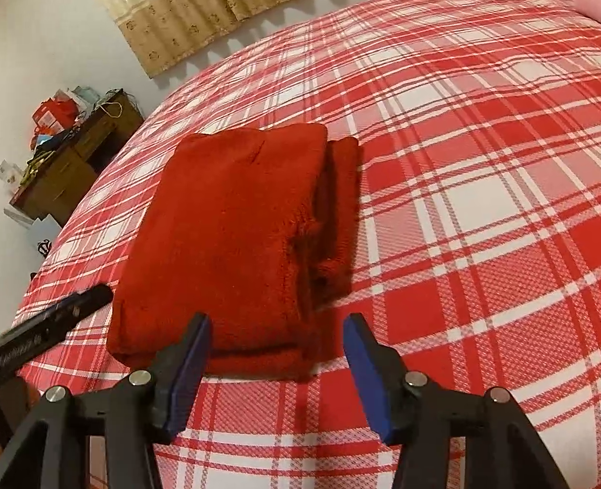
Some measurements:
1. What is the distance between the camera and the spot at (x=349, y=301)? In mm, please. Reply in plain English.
The spot at (x=349, y=301) appears at a camera distance of 178 millimetres.
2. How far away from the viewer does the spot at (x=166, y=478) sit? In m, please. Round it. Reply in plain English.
Measured from the camera, the spot at (x=166, y=478) is 0.14 metres away.
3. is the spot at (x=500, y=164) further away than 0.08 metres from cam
yes
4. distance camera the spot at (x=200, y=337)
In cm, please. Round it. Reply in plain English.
Relative to the camera, the spot at (x=200, y=337) sits at a depth of 10 centimetres.
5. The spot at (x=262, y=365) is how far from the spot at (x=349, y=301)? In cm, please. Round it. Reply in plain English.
Measured in 3D, the distance from the spot at (x=349, y=301) to the spot at (x=262, y=365) is 6 centimetres.
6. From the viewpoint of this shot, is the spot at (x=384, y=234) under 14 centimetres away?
no
